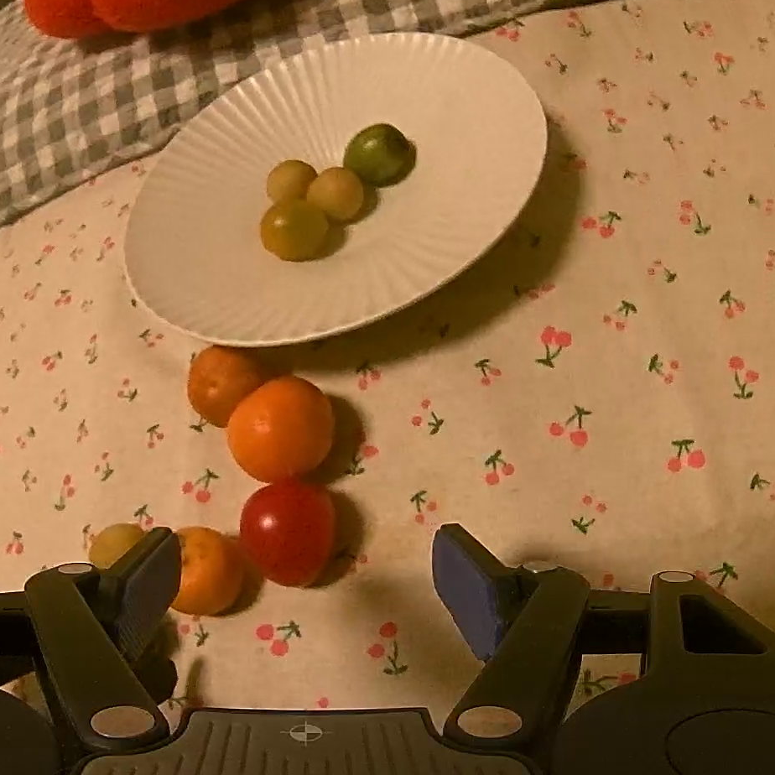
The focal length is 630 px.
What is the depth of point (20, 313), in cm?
38.9
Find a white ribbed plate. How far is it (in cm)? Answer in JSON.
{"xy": [197, 264], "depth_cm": 29.8}
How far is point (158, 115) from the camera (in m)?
0.394
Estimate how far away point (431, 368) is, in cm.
24.6
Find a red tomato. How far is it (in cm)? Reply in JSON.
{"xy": [286, 529], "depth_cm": 20.9}
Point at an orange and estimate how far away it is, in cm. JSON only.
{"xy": [281, 431], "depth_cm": 22.5}
